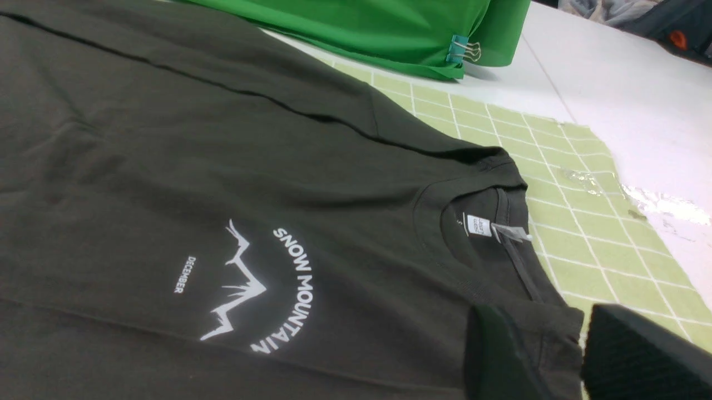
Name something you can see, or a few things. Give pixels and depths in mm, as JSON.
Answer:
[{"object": "shiny strip", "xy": [664, 203], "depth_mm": 544}]

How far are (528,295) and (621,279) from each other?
100 millimetres

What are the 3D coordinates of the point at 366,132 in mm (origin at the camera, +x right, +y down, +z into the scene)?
(0, -73, 479)

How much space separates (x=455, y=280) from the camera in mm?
350

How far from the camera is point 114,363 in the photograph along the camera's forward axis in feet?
0.764

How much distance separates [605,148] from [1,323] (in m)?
0.611

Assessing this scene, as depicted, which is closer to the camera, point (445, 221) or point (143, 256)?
point (143, 256)

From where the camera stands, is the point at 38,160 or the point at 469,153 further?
the point at 469,153

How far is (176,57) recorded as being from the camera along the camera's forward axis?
19.26 inches

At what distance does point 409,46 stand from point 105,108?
37.5 cm

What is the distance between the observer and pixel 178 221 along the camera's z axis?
318 mm

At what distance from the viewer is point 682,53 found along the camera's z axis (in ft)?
4.111

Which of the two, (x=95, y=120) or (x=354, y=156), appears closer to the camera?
(x=95, y=120)

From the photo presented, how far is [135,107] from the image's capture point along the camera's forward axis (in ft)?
1.320

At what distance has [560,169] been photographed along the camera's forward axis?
539 millimetres

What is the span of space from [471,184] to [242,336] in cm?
26.6

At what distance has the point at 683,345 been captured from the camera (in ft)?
0.297

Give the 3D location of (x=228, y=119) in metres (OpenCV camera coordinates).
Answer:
(-0.117, -0.077, 0.431)
